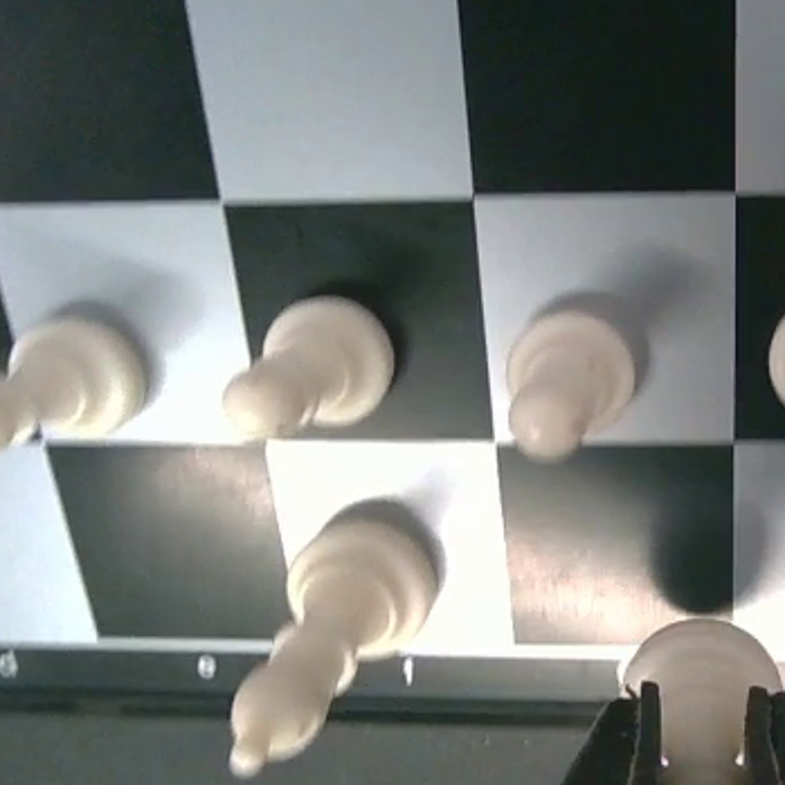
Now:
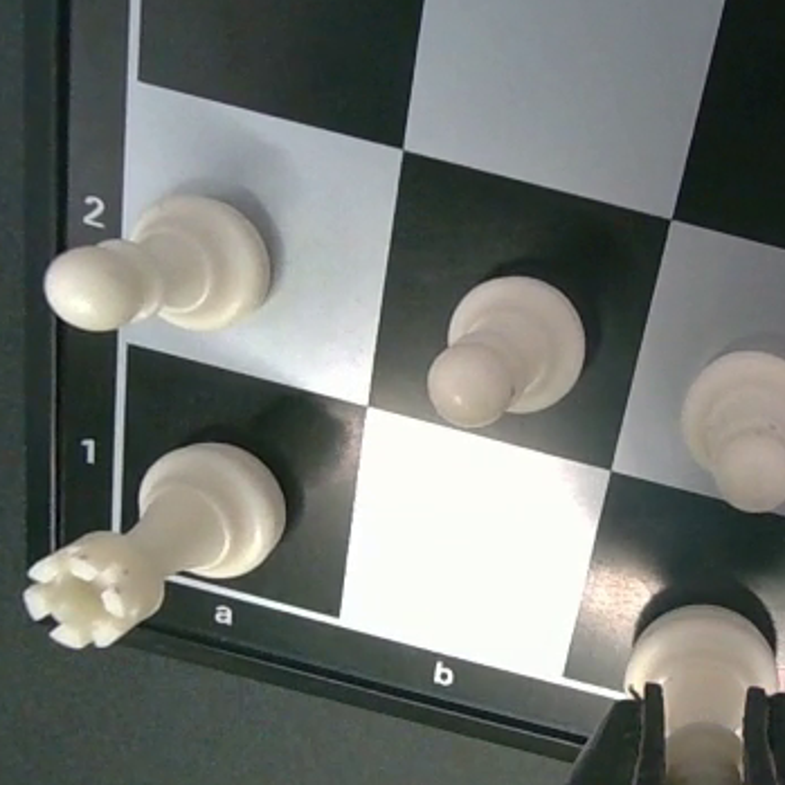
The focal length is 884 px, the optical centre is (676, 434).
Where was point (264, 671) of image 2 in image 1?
out of view
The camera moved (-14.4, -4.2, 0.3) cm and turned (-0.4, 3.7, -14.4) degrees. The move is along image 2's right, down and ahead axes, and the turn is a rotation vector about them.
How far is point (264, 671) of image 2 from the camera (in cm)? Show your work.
Match in image 1: out of view, so can't triangulate
Estimated depth: about 12.4 cm
